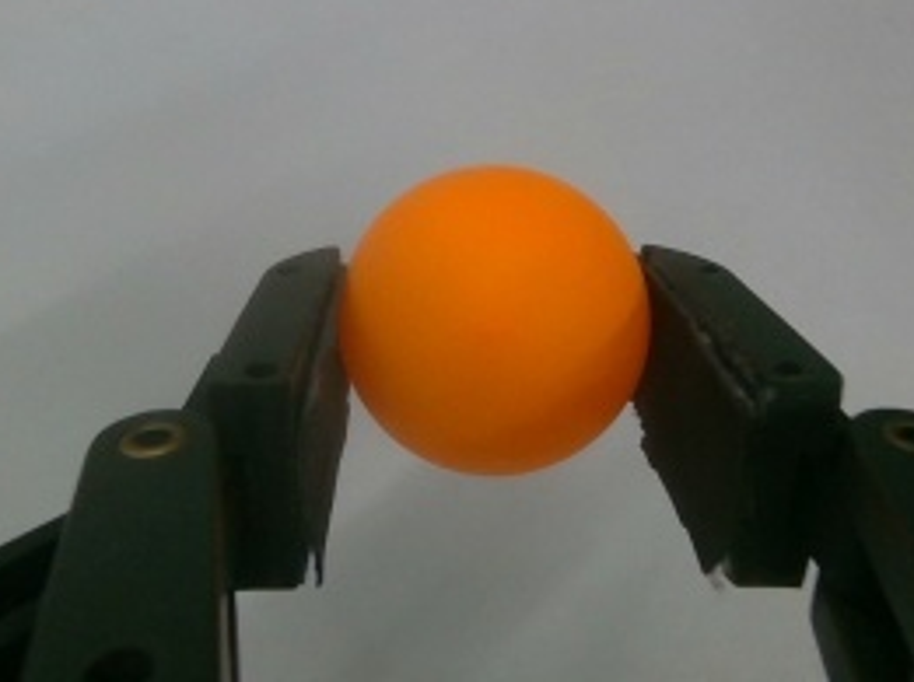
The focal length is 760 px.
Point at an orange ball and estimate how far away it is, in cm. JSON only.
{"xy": [495, 295], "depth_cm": 7.3}
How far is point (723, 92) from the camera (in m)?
0.265
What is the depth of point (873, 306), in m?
0.227
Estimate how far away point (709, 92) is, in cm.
26.4
